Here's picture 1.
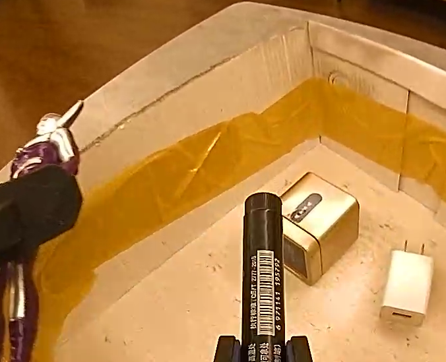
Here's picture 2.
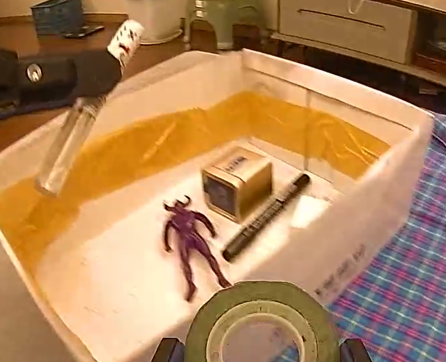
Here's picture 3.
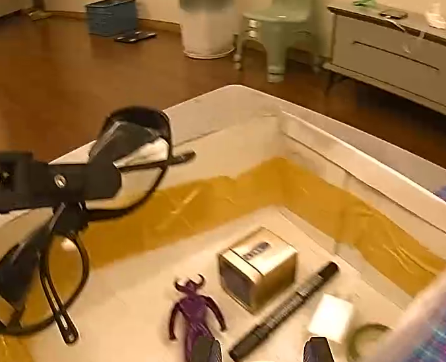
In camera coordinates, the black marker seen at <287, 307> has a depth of 322 millimetres.
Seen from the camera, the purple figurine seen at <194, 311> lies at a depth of 321 millimetres.
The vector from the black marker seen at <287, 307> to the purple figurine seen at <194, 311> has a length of 78 millimetres.
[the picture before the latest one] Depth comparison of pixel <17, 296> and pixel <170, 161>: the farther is pixel <170, 161>.
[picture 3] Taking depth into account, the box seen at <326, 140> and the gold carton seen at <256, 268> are 124 millimetres apart.
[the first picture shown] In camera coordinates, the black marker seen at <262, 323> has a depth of 113 millimetres.
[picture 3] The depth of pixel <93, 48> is 2857 millimetres.
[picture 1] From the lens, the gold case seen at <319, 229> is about 240 millimetres away.
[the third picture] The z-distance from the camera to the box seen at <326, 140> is 338 millimetres.
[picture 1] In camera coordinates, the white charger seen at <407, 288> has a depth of 224 millimetres.
